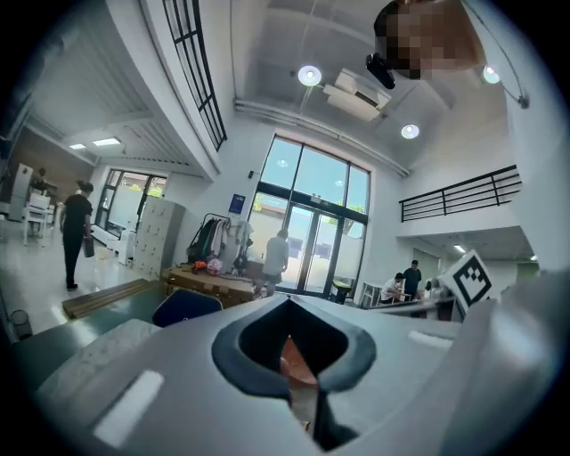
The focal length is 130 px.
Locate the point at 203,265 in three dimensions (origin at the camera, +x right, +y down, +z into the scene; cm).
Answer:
(-138.2, 59.5, 199.8)

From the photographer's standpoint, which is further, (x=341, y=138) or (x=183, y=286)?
(x=341, y=138)

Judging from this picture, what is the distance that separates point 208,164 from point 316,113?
349.8cm

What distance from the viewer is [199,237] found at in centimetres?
240.1

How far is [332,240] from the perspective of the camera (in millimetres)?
3643

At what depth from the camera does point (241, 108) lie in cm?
291.0

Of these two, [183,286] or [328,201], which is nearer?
[183,286]

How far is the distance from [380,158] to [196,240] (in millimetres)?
5604

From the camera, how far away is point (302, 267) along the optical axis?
3449 millimetres

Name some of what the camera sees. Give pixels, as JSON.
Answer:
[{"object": "bowl", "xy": [298, 366]}]

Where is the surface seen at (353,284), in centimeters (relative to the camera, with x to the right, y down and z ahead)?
(197.0, 161.7, 360.8)

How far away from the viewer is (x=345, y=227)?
372.2cm

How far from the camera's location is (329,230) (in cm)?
365.2

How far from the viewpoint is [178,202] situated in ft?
8.96

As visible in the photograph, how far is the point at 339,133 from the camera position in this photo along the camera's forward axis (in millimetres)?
3147

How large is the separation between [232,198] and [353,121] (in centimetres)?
448.6

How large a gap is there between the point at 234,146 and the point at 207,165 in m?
1.17
